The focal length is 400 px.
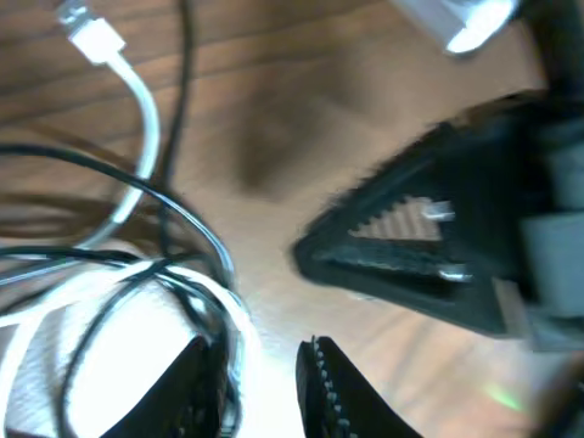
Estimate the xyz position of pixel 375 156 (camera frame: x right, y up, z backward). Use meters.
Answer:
(0.054, 0.041, -0.264)

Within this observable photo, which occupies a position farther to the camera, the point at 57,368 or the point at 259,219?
the point at 259,219

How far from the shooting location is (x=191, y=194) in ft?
0.65

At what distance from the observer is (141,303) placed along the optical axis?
0.18m

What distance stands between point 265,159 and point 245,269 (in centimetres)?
6.1

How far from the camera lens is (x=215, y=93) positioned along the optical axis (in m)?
0.20

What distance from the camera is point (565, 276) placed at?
114mm

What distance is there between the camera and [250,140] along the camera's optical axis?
0.21 m

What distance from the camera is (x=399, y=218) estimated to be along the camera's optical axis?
0.14 m

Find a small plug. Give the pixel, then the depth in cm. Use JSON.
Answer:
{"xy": [89, 34], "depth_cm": 16.5}

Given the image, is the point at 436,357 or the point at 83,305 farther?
the point at 436,357

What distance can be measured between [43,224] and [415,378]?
26.7 cm

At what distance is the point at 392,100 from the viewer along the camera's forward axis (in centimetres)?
26.9

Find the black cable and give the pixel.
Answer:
[17,150]

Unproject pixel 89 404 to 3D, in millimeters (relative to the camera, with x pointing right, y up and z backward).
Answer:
(-93, -86, -175)

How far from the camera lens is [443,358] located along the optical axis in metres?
0.32

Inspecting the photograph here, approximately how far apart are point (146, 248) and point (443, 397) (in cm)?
26.2

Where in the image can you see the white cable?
[152, 124]

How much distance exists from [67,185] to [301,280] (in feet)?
0.44

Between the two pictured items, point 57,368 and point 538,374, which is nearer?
point 57,368
